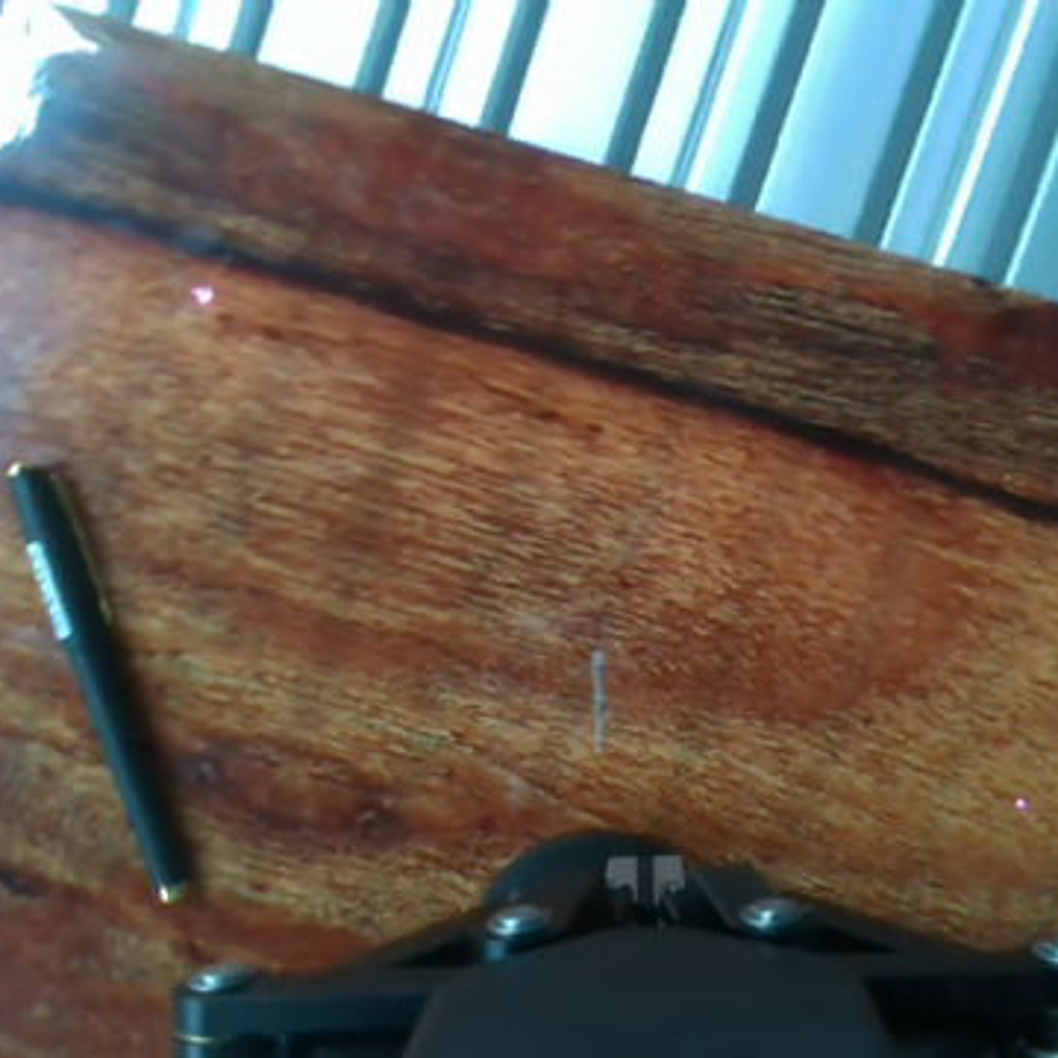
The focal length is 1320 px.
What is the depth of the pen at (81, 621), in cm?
40.3
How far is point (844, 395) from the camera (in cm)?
40.8
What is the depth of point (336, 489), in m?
0.413
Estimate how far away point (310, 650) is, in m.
0.416
